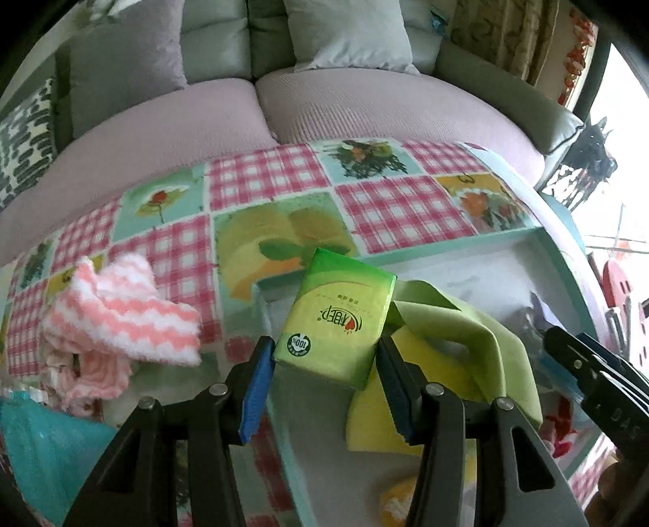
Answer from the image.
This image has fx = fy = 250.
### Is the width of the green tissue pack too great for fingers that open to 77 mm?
Nope.

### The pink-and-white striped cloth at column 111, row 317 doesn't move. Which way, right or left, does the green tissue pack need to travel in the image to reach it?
left

